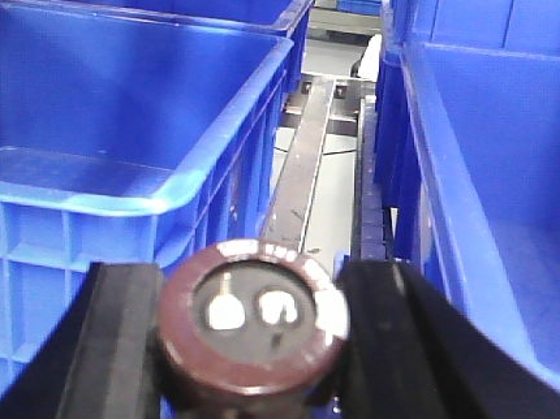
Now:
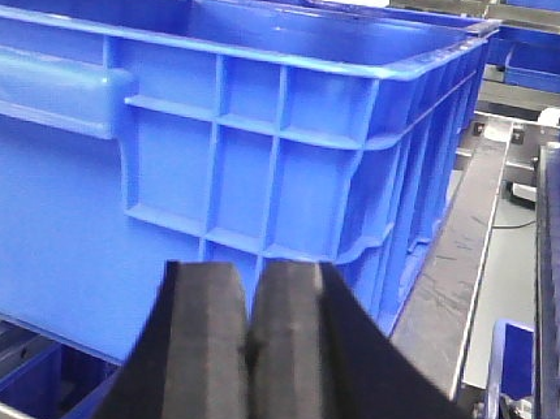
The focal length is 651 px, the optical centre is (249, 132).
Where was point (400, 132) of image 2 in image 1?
[192, 225]
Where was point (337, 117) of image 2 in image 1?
[126, 242]
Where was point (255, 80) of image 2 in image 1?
[41, 215]
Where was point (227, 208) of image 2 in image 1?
[31, 327]
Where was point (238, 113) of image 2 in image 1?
[30, 243]
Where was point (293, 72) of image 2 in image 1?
[75, 214]
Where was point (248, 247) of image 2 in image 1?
hidden
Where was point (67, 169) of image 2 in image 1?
out of view
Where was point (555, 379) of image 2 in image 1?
hidden
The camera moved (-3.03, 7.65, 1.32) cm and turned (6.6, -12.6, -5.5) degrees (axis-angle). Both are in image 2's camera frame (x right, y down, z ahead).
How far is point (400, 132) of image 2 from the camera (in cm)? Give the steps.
Same point in image 1: (192, 225)
Lens distortion: small
Corrected for the turn = (192, 225) rotated by (-6.6, 12.6, 5.5) degrees = (323, 305)
Shift in y = 305 − 132 = 173 px
Pixels from centre = 305 − 132 = 173 px
Depth = (focal length × move down − pixels from centre × move ahead) ÷ shift = (651 × 7.65 − 173 × 1.32) ÷ 173 = (4980.15 − 228.36) ÷ 173 = 4751.79 ÷ 173 = 27.5 cm
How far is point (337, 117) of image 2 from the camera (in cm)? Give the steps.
Same point in image 1: (126, 242)
Lens distortion: small
Corrected for the turn = (126, 242) rotated by (-6.6, 12.6, 5.5) degrees = (256, 313)
Shift in y = 313 − 117 = 196 px
Pixels from centre = 313 − 132 = 181 px
Depth = (focal length × move down − pixels from centre × move ahead) ÷ shift = (651 × 7.65 − 181 × 1.32) ÷ 196 = (4980.15 − 238.92) ÷ 196 = 4741.23 ÷ 196 = 24.2 cm
